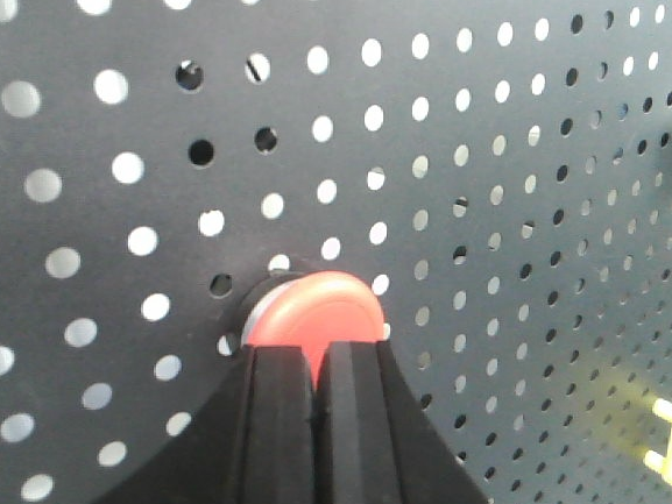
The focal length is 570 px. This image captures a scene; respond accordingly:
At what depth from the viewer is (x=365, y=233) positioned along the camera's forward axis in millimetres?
160

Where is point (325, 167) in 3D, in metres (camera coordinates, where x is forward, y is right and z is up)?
(0.148, -0.003, 0.022)

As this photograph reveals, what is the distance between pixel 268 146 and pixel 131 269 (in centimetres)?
4.3

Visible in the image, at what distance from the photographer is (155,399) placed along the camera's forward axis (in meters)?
0.14

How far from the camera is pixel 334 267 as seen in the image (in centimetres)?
15.8

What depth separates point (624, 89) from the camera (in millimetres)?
203

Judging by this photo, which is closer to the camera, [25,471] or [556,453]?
[25,471]

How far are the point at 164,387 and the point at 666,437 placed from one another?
0.879 ft

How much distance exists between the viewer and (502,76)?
6.68 inches

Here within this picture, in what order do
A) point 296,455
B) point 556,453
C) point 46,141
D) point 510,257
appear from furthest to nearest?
point 556,453, point 510,257, point 46,141, point 296,455

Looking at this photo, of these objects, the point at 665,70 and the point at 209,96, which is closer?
the point at 209,96

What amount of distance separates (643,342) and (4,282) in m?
0.26

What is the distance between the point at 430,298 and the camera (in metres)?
0.18

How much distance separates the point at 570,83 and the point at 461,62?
5.1cm

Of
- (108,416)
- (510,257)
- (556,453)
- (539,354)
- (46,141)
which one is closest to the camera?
(46,141)

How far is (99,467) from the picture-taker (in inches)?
5.41

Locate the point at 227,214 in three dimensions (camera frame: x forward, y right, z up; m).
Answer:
(0.136, -0.026, 0.009)

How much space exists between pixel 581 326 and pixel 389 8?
151 mm

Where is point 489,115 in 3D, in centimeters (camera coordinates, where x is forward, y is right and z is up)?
(17.2, 4.6, 4.1)

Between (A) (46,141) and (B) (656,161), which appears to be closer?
(A) (46,141)

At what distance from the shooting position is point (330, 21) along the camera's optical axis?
13.7 centimetres

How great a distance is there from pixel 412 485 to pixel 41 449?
93 millimetres

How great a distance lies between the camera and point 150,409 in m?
0.14
